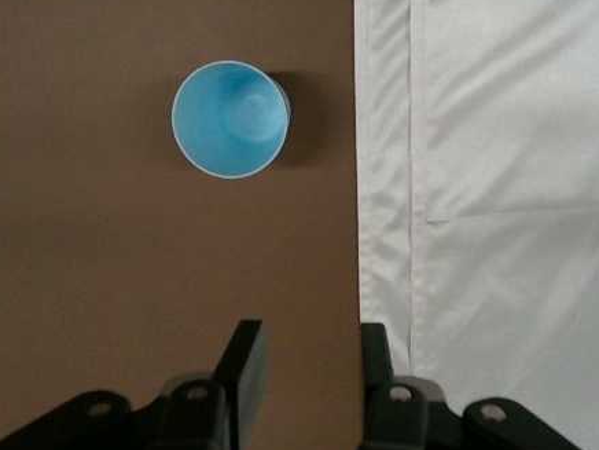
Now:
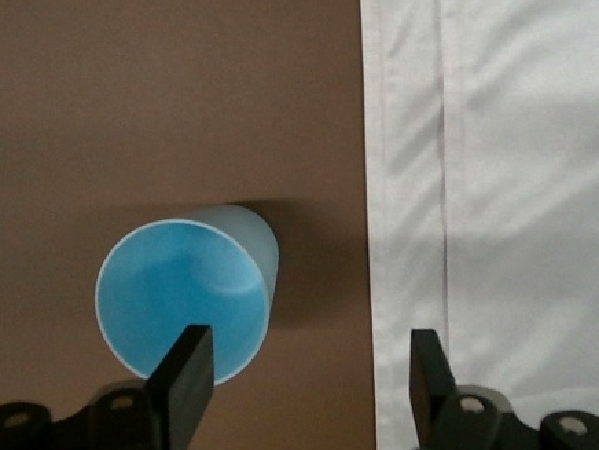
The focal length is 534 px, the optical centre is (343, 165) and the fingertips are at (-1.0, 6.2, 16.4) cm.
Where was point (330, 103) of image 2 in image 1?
[329, 0]
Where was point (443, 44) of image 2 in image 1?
out of view
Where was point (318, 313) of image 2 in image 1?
[317, 155]
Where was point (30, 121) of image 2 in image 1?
[112, 9]
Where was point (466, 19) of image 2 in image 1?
out of view
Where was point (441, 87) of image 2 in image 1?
out of view
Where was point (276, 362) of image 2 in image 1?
[285, 192]
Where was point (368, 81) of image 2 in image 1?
out of view
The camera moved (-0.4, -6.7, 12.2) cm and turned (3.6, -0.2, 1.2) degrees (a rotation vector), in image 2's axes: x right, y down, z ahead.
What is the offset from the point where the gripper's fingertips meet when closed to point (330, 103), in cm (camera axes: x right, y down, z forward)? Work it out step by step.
In image 1: (329, 0)
Lens distortion: small
Corrected for the turn = (329, 0) rotated by (-3.6, 0.2, -1.2) degrees = (328, 36)
Parallax in y = 36 - 103 = -67 px
Pixels from centre = 36 - 165 = -129 px
Depth = (focal length × move down - pixels from centre × move ahead) / parallax = (534 × (-6.7) - (-129) × 12.2) / (-67) = (-3577.8 - (-1573.8)) / (-67) = -2004 / (-67) = 29.9 cm
Right of the camera = (x - centre x) × depth / focal length = (330 - 343) × 29.9 / 534 = -0.7 cm
Down from the camera = (y - centre y) × depth / focal length = (103 - 165) × 29.9 / 534 = -3.5 cm
From the fingertips = (right, down, depth) - fingertips = (-0.7, -3.5, 29.9) - (-1.0, 6.2, 16.4) = (0.3, -9.7, 13.5) cm
Between the fingers? no
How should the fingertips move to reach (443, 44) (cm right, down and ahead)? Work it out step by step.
In image 1: out of view, so can't triangulate
Estimated depth ≈ 28.4 cm
Right of the camera = (x - centre x) × depth / focal length = (443 - 343) × 28.4 / 534 = 5.3 cm
Down from the camera = (y - centre y) × depth / focal length = (44 - 165) × 28.4 / 534 = -6.4 cm
From the fingertips = (right, down, depth) - fingertips = (5.3, -6.4, 28.4) - (-1.0, 6.2, 16.4) = (6.3, -12.6, 12.0) cm
Between the fingers? no
